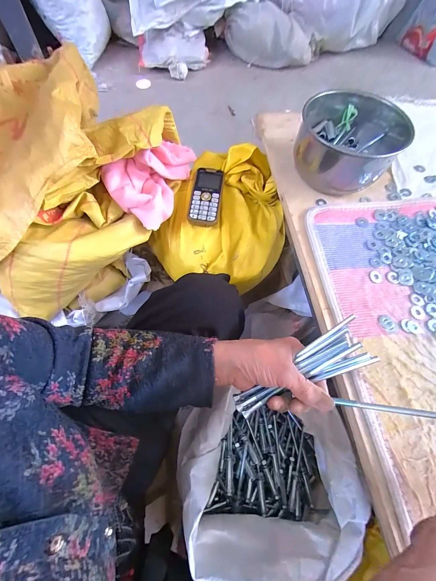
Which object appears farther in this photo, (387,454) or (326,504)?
(326,504)

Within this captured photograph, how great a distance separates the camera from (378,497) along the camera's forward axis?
0.922 ft

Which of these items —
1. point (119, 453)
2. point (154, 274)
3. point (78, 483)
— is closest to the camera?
point (78, 483)

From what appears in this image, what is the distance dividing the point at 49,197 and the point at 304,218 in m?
0.400

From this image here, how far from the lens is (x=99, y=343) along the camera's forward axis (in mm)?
311

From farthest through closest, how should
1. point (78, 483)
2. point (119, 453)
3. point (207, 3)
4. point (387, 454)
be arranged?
point (207, 3) > point (119, 453) > point (387, 454) > point (78, 483)

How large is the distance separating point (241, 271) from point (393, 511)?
0.368m

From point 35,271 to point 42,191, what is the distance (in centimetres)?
14.2

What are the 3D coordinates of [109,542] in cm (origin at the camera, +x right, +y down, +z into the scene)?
(-10.8, 24.8, 24.3)

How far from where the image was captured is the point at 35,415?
219 millimetres

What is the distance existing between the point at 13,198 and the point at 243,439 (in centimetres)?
53.8

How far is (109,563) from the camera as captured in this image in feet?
0.762

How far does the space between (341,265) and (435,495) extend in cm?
27.8

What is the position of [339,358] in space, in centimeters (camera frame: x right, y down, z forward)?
(13.0, 7.4, 28.2)

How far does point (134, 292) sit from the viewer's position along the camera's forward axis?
0.558 m

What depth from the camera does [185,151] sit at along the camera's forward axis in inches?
20.04

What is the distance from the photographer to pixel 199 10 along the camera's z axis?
1560mm

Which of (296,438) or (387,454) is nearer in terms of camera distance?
(387,454)

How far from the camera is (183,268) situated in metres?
0.485

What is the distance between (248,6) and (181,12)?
426 mm

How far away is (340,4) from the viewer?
1.746m

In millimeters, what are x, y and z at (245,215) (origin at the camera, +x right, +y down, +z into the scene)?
(54, -151, 519)
